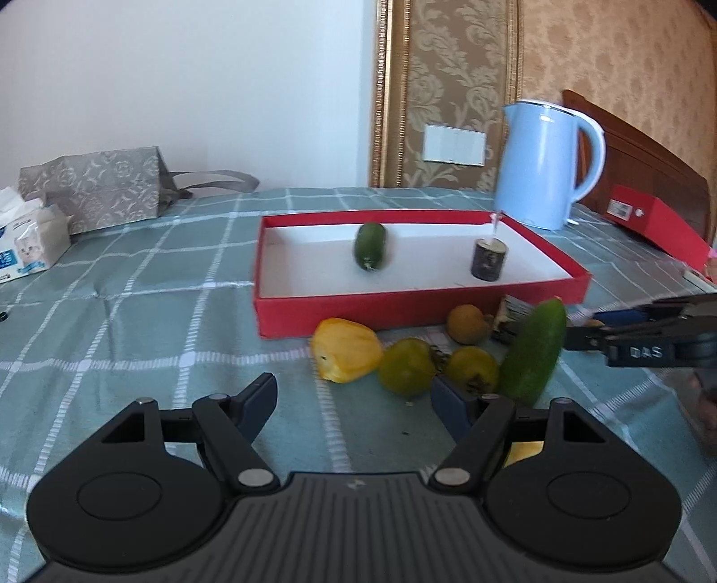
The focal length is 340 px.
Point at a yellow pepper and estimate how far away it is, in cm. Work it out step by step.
Pixel: (347, 349)
Opposite edges: (314, 358), (377, 338)
Apparent size = √((377 - 314)² + (358 - 338)²) = 66 px
Actual size ≈ 4.0 cm
Distance from the camera = focal length · actual size / apparent size = 340 · 4.0 / 66 = 20.6 cm
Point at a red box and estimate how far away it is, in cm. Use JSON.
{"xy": [282, 316], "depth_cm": 22.0}
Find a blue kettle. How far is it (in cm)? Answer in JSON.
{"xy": [536, 191], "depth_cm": 51.1}
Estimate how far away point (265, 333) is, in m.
0.226
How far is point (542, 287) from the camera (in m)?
0.257
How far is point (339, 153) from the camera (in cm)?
77.8
